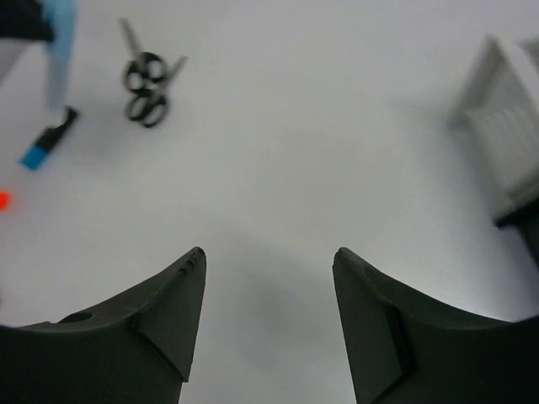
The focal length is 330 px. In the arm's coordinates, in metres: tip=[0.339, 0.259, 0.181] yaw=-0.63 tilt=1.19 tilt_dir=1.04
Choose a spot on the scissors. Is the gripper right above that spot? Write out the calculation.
Scissors: at (148, 79)
Going straight down, the gripper lands at: (319, 290)
Gap right in the picture ≈ -0.219 m
Gap up in the picture ≈ 0.292 m
Picture right, in the arm's axes = (cos(yaw), sin(yaw)) = (cos(-0.63), sin(-0.63)) = (0.808, -0.589)
Picture up, in the arm's axes = (-sin(yaw), cos(yaw)) = (0.589, 0.808)
Move = gap right × picture right + gap up × picture up = -0.219 × (0.808, -0.589) + 0.292 × (0.589, 0.808) = (-0.005, 0.365) m
Target = tip + move = (0.339, 0.259) + (-0.005, 0.365) = (0.334, 0.624) m
Distance to move = √((-0.005)² + 0.365²) = 0.365 m
Lined up (within 0.02 m)? 0.365 ≥ 0.02, so no
